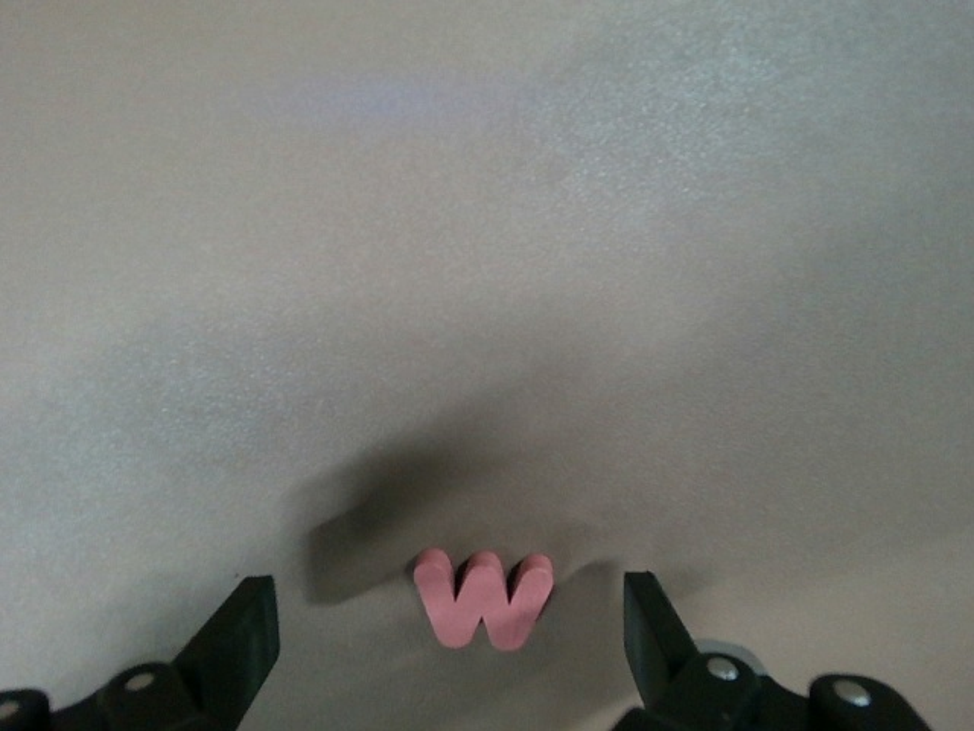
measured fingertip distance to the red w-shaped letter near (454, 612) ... 12 mm
